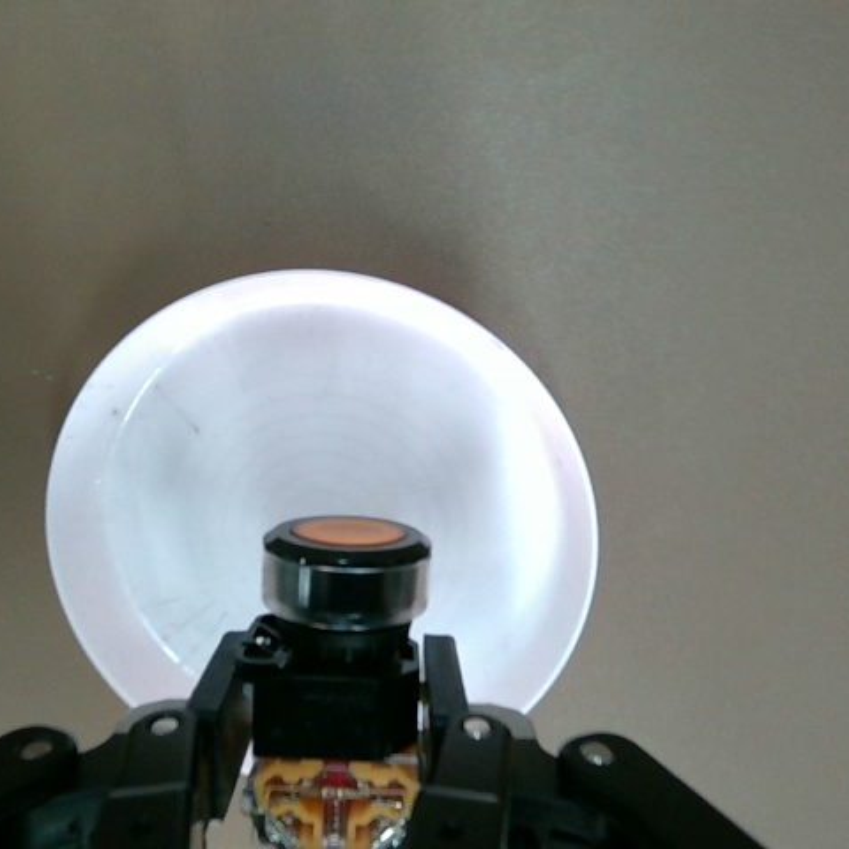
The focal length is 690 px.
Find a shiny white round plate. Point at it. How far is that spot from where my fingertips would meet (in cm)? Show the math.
Where the fingertips would meet: at (343, 676), depth ≈ 16.4 cm
Shiny white round plate: at (280, 397), depth ≈ 23.2 cm
Forward = object depth - fingertip depth = 23.2 - 16.4 = 6.8 cm
Right of the fingertips ≈ -2.6 cm
Down from the fingertips ≈ -7.0 cm
Total distance = √(forward² + right² + down²) = √(6.8² + (-2.6)² + (-7.0)²) = 10.1 cm
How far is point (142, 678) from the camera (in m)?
0.25
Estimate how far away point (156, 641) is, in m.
0.25
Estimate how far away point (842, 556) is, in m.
0.24
